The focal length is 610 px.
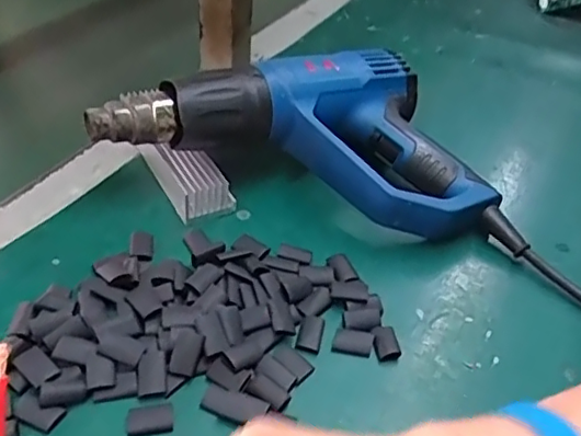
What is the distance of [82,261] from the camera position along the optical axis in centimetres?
42.5

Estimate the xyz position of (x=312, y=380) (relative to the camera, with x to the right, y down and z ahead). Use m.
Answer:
(0.013, 0.098, 0.368)

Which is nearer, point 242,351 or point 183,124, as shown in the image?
point 242,351

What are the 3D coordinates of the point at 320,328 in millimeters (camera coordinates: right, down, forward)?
(19, 71, 396)

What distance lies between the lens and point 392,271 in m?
0.445

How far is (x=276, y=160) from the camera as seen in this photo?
1.695 ft

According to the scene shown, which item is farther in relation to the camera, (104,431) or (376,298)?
(376,298)

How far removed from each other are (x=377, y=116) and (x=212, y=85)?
0.142 m

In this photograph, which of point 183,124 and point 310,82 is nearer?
point 183,124

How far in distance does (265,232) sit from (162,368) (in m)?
0.141

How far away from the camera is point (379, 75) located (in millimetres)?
520

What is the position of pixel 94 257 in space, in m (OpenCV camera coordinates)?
(-0.136, 0.028, 0.428)

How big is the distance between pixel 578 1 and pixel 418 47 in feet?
0.965

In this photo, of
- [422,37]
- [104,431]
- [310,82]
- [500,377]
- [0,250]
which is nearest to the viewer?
[104,431]

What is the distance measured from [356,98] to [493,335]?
21.6 centimetres

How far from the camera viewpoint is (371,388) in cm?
36.9

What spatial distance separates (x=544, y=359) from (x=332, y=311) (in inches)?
5.47

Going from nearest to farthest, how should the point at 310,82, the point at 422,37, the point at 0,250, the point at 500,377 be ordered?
1. the point at 500,377
2. the point at 0,250
3. the point at 310,82
4. the point at 422,37

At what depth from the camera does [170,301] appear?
0.396 m

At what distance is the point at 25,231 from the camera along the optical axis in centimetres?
45.2

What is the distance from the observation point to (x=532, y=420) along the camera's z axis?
24.4cm

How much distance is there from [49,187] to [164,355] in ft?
0.659

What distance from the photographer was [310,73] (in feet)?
1.624
